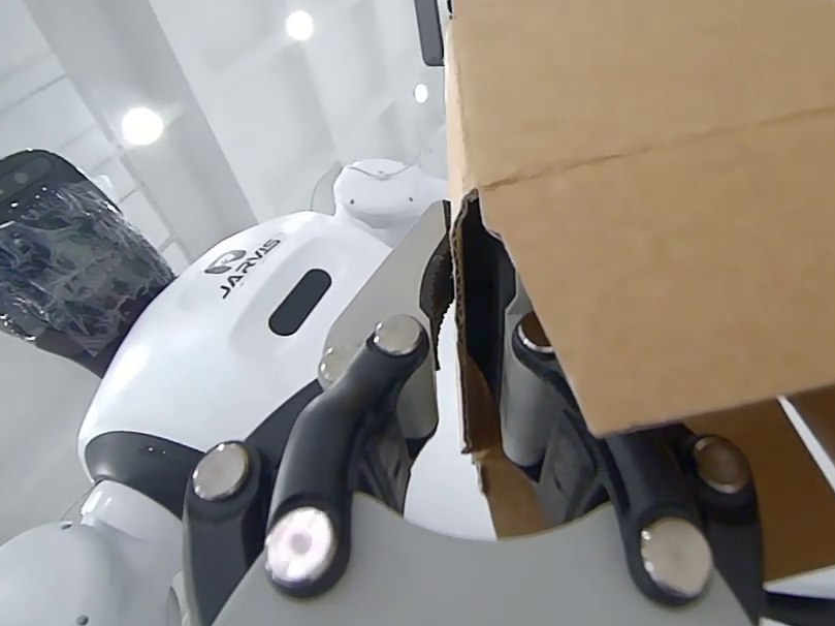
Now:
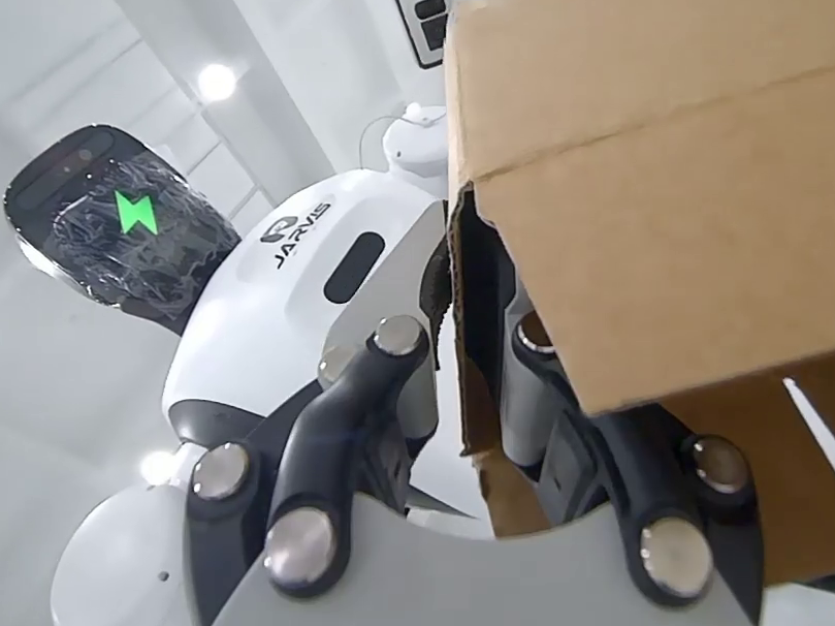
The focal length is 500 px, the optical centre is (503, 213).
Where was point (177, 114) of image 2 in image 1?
[93, 155]
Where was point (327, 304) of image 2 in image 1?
[272, 336]
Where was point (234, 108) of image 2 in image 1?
[158, 155]
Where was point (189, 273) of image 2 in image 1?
[116, 307]
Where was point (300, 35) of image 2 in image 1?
[237, 87]
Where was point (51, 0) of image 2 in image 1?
out of view
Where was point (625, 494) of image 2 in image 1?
on the gripper
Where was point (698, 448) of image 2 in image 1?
on the gripper
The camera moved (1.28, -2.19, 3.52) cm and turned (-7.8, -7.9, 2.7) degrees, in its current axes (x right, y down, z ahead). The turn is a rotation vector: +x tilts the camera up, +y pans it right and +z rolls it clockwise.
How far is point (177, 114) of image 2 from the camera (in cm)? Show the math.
In image 1: (93, 155)
Lens distortion: too large to triangulate
Depth ≈ 404.2 cm
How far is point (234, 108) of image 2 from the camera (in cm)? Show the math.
In image 1: (158, 155)
Lens distortion: small
Without the rotation = (158, 155) rotated by (7.8, 7.9, -2.7) degrees = (242, 106)
Disparity in x = 242 − 234 = 8 px, too small to triangulate
Depth ≈ 426.0 cm
